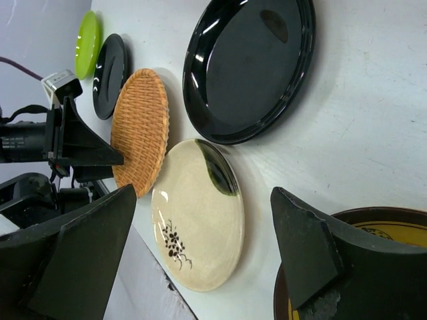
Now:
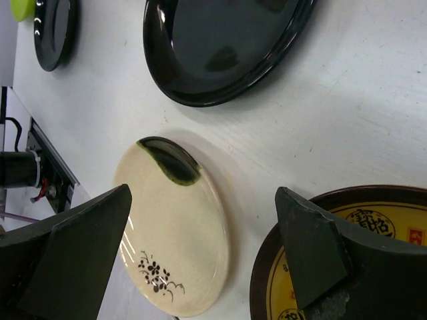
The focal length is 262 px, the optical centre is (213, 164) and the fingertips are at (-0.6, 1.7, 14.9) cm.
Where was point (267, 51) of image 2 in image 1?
[273, 104]
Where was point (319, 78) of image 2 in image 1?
[331, 126]
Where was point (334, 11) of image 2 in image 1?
[339, 72]
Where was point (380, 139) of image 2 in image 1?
[386, 177]
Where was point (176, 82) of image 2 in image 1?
[209, 126]
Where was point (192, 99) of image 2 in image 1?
[222, 139]
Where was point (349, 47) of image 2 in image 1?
[354, 101]
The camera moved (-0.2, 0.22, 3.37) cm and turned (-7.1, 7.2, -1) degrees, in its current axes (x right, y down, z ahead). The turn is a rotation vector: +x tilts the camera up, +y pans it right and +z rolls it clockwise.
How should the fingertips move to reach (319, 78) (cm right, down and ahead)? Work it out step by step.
Same point in image 1: (331, 126)
Lens distortion: small
Without the rotation = (331, 126) rotated by (7.1, -7.2, 1) degrees = (297, 96)
Disparity in x = 297 - 319 = -22 px
Pixels from centre = 297 - 213 = 84 px
Depth = (focal length * move right - pixels from centre * move ahead) / disparity = (262 * (-0.2) - 84 * 3.37) / (-22) = (-52.4 - 283.08) / (-22) = -335.48 / (-22) = 15.2 cm
Right of the camera = (x - centre x) * depth / focal length = (319 - 213) * 15.2 / 262 = 6.1 cm
Down from the camera = (y - centre y) * depth / focal length = (78 - 164) * 15.2 / 262 = -5.0 cm
Offset = (right, down, depth) - fingertips = (6.1, -5.0, 15.2) - (-0.6, 1.7, 14.9) = (6.7, -6.7, 0.3) cm
Between the fingers? no
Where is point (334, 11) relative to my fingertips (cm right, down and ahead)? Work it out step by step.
Same point in image 1: (339, 72)
Lens distortion: small
Without the rotation = (339, 72) rotated by (7.1, -7.2, 1) degrees = (308, 42)
Disparity in y = 42 - 11 = 31 px
Pixels from centre = 42 - 164 = -122 px
Depth = (focal length * move down - pixels from centre * move ahead) / disparity = (262 * 0.22 - (-122) * 3.37) / 31 = (57.64 - (-411.14)) / 31 = 468.78 / 31 = 15.1 cm
Right of the camera ~ 7.1 cm
Down from the camera ~ -9.0 cm
Offset = (right, down, depth) - fingertips = (7.1, -9.0, 15.1) - (-0.6, 1.7, 14.9) = (7.7, -10.7, 0.2) cm
Between the fingers? no
